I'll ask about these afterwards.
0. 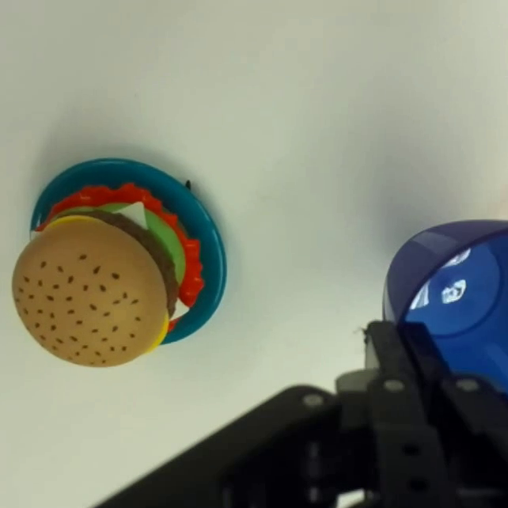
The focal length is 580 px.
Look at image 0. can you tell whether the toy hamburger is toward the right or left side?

left

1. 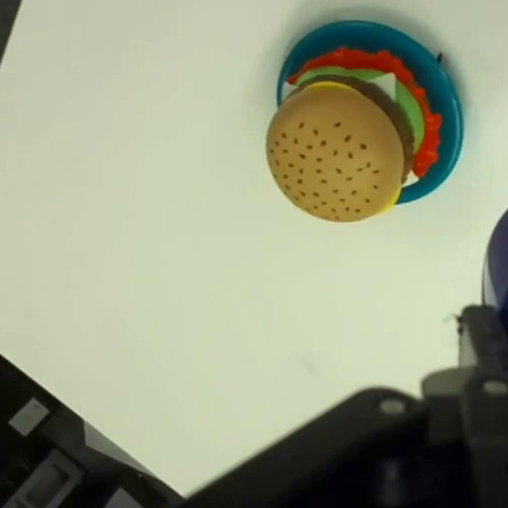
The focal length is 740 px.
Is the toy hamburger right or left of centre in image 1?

right

